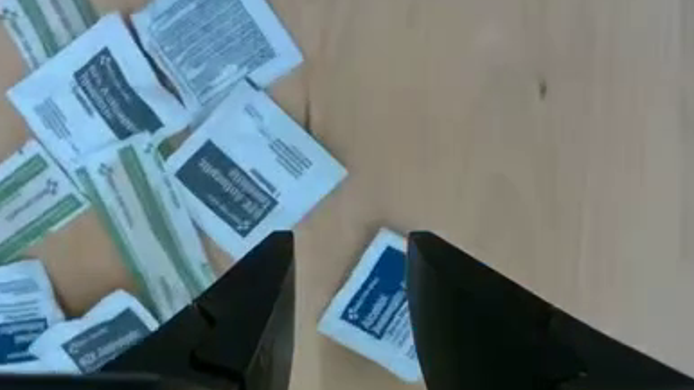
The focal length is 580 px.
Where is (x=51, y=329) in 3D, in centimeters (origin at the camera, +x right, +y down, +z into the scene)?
(-12.0, 5.5, 22.6)

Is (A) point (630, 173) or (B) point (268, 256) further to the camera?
(A) point (630, 173)

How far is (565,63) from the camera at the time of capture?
220 millimetres

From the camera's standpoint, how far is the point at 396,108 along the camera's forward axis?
21.9 cm

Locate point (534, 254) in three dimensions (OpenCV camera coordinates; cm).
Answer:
(7.2, 2.3, 23.8)

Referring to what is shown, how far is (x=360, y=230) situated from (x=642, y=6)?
0.130m

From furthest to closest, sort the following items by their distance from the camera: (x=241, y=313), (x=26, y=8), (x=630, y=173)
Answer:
(x=630, y=173), (x=26, y=8), (x=241, y=313)

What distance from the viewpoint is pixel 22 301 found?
8.79 inches

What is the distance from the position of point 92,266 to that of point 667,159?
225 mm

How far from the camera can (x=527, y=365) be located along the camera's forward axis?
2.58 inches

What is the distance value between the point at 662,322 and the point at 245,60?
7.63 inches

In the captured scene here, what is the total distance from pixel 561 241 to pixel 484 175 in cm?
4.1

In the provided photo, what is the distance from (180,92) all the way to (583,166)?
0.503ft

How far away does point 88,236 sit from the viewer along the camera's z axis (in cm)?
22.0

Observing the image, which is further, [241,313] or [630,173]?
[630,173]

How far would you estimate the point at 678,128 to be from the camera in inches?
9.05

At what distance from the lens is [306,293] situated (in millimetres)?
230

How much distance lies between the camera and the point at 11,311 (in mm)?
224

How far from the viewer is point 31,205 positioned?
214mm

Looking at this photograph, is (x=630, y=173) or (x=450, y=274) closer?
(x=450, y=274)

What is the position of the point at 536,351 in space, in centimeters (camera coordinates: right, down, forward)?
(2.0, 1.7, 6.7)

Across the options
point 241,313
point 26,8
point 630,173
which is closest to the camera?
point 241,313

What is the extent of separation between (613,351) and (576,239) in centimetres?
18.0
